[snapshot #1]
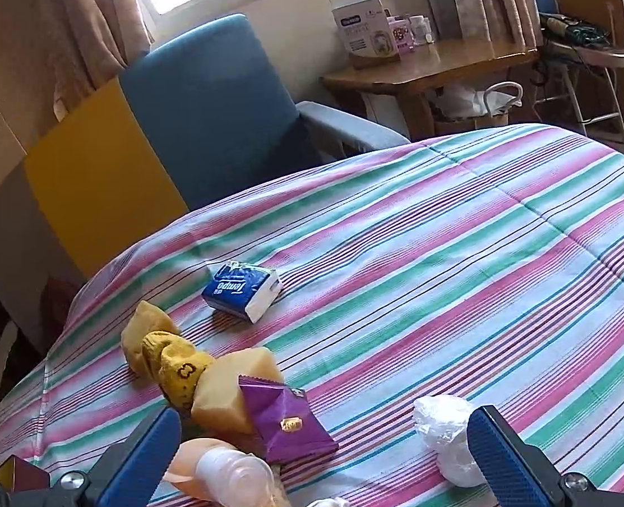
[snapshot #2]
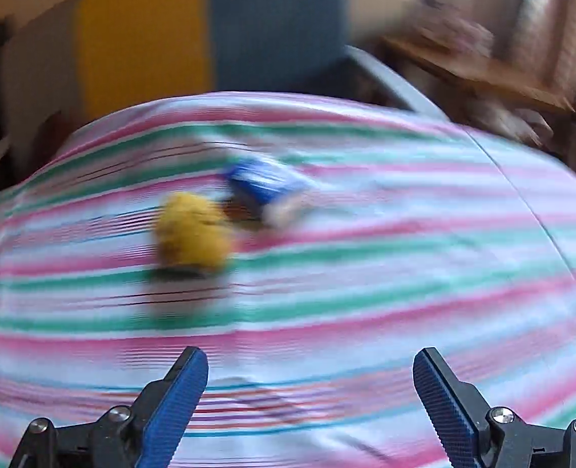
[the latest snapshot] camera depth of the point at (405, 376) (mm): 170
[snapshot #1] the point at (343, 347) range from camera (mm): 264
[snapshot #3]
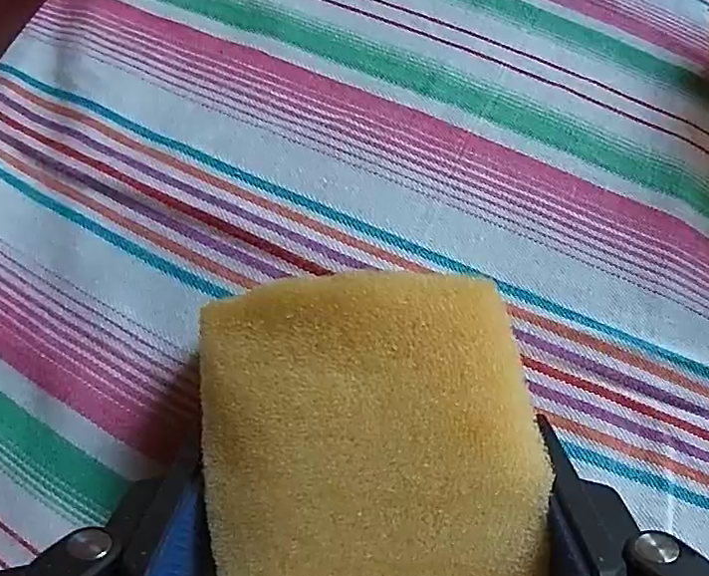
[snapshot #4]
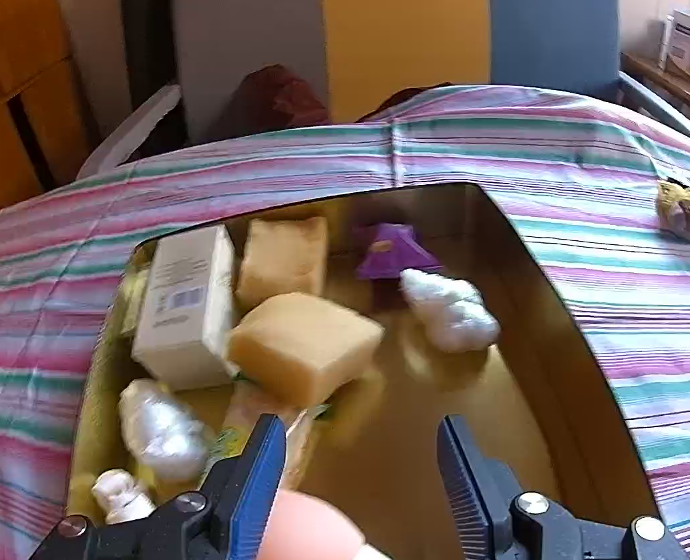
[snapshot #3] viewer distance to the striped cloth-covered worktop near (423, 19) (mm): 175
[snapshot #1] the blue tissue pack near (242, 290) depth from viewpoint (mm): 321
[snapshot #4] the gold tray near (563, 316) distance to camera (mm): 202
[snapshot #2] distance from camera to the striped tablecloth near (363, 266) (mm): 234
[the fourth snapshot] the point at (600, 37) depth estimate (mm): 746
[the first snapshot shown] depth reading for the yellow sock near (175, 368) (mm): 248
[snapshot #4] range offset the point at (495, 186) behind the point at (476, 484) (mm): 311
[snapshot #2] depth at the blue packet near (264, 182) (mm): 268
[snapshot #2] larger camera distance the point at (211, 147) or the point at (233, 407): point at (211, 147)
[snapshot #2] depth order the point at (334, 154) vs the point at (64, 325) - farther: point at (334, 154)
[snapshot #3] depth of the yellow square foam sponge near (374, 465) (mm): 92
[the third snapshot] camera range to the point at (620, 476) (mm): 120
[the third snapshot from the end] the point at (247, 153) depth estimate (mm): 330
